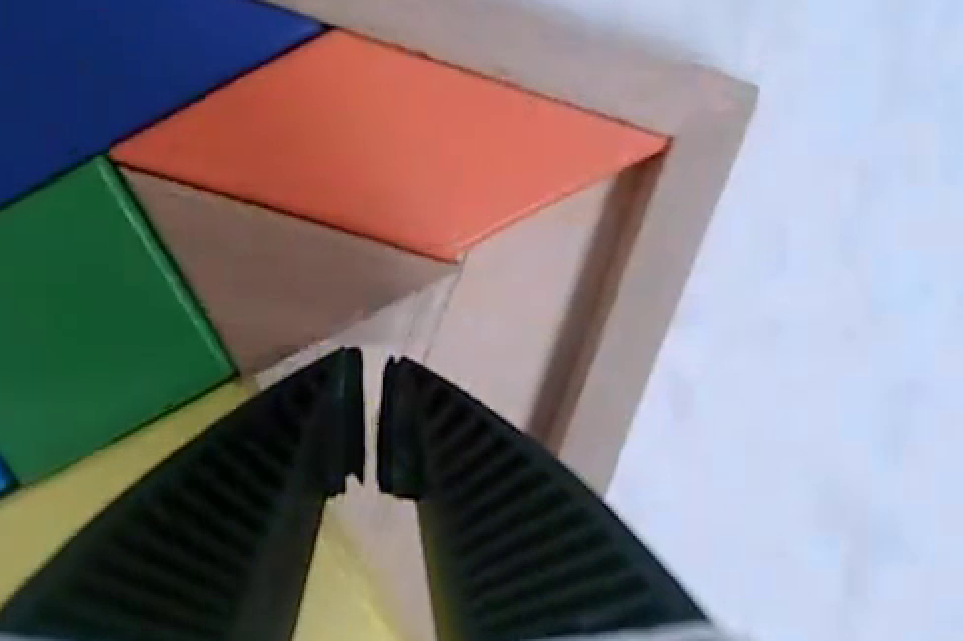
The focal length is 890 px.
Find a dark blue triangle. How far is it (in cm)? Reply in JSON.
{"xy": [58, 44], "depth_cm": 12.1}
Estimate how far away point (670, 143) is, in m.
0.131
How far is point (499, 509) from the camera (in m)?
0.099
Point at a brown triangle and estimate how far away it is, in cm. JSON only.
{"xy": [288, 272], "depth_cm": 12.9}
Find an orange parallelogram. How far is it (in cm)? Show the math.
Pixel: (388, 141)
Edge pixels: (362, 236), (416, 55)
Span in the image = √((416 - 362)² + (236 - 55)²) = 189 px
Actual span ≈ 2.6 cm
Distance from the camera = focal length · actual span / span in the image = 890 · 2.6 / 189 = 12.2 cm
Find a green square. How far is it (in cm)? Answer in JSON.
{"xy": [58, 314], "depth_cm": 12.9}
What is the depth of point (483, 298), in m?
0.135
